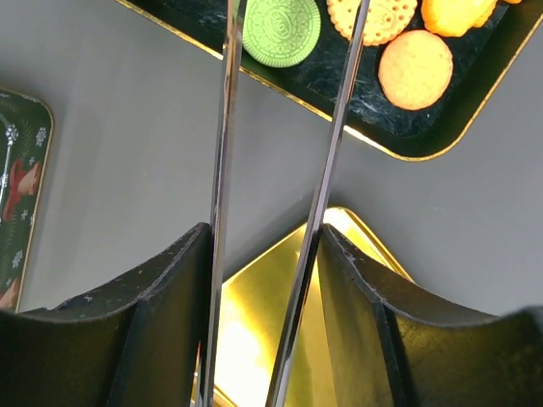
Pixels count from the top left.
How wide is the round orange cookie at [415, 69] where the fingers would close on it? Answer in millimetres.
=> It measures about 43mm.
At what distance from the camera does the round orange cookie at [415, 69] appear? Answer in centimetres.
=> It's about 21.4cm away.
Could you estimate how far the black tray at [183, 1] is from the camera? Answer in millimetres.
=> Looks like 205mm.
